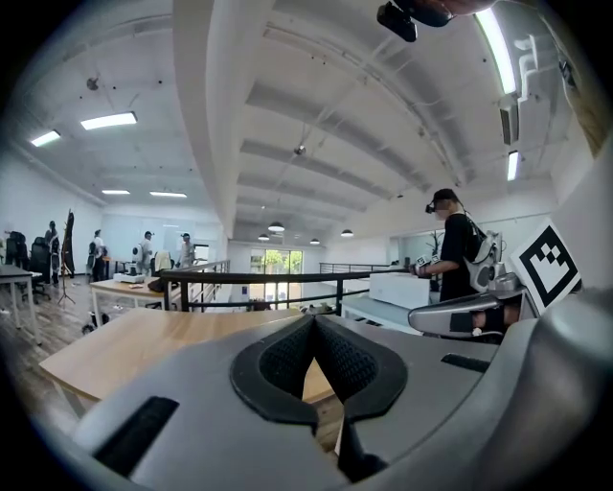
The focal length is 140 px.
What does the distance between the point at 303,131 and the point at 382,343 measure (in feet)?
11.595

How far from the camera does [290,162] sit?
363.7 centimetres

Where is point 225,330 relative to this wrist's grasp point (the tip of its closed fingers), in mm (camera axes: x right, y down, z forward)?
(-455, 404, 518)

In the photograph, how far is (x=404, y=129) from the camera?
88.86 inches

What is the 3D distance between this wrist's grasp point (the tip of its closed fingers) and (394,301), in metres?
1.327

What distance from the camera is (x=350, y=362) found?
0.065 m

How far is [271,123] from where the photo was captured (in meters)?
2.485

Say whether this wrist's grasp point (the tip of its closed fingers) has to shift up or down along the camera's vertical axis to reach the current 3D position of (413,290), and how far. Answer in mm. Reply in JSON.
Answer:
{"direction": "down", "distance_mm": 318}

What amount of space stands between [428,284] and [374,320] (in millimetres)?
481

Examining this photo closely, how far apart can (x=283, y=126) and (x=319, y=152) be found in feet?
3.966

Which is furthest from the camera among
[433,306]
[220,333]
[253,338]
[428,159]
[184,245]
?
[184,245]

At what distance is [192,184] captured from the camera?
401.4 centimetres

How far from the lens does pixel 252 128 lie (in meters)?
2.572

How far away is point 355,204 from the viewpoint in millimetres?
6424

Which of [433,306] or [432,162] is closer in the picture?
[433,306]

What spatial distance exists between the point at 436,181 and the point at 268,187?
5955 millimetres

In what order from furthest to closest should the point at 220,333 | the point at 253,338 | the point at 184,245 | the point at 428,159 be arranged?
the point at 184,245 → the point at 428,159 → the point at 220,333 → the point at 253,338

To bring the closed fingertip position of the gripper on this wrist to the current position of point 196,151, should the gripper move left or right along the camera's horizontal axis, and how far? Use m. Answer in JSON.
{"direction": "left", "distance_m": 1.183}

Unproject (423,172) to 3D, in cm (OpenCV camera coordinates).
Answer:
(348.8, -219.8, 355.7)

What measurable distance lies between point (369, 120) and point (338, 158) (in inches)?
58.75

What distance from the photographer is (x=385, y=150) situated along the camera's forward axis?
302.3 cm

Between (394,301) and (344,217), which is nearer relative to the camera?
(394,301)

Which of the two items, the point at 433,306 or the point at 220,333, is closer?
the point at 433,306

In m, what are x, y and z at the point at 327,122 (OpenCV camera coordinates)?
(0.314, -2.372, 2.354)

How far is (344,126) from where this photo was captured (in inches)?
97.91

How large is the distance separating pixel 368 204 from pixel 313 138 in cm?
432.7

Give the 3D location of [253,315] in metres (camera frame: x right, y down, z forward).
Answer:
(-0.387, 0.490, 0.878)
